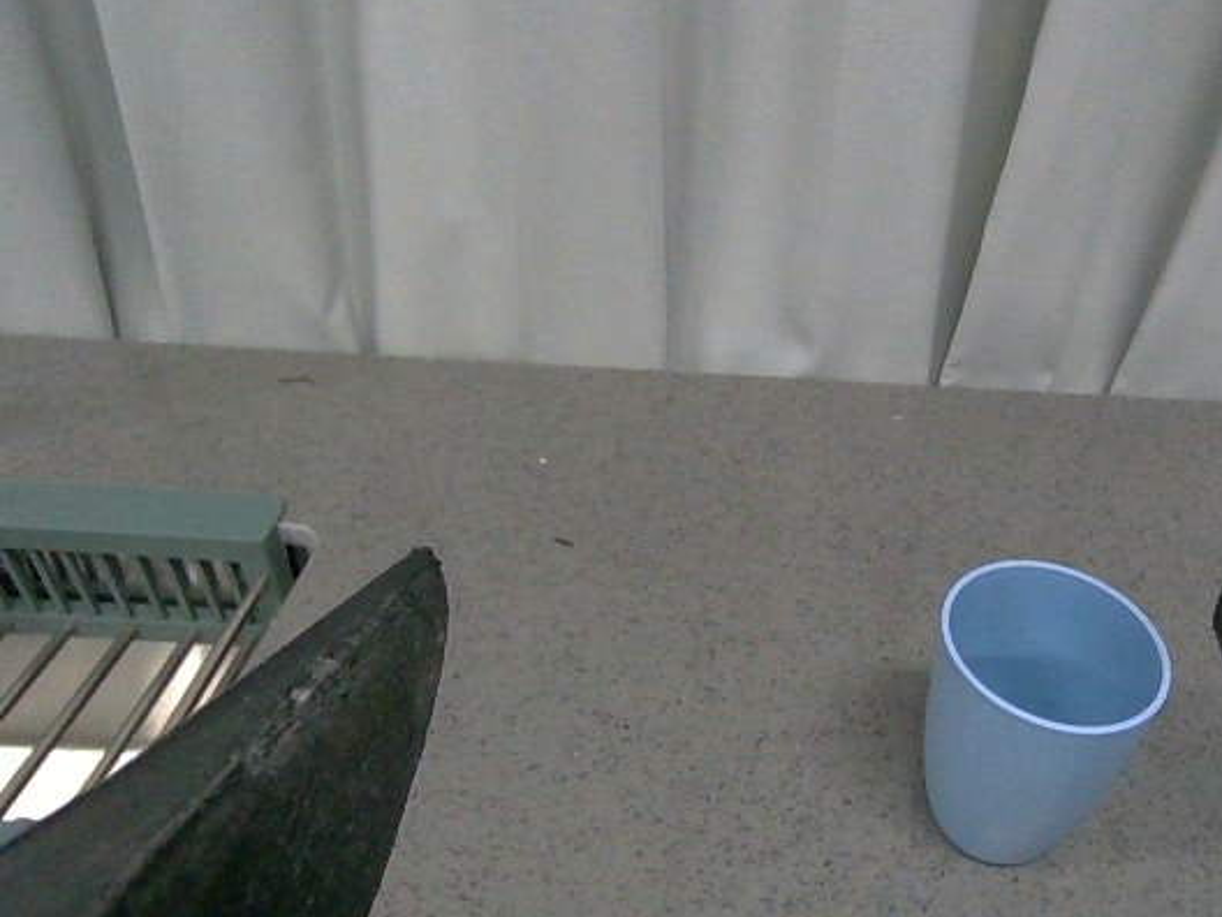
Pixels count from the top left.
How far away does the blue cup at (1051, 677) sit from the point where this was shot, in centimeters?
roughly 37.2 cm
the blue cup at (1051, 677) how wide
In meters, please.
roughly 0.074 m
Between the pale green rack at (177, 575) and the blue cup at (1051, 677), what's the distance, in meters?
roughly 0.429 m
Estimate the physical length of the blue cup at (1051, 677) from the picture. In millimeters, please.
roughly 114 mm
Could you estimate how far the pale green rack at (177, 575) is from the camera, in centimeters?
roughly 47.3 cm
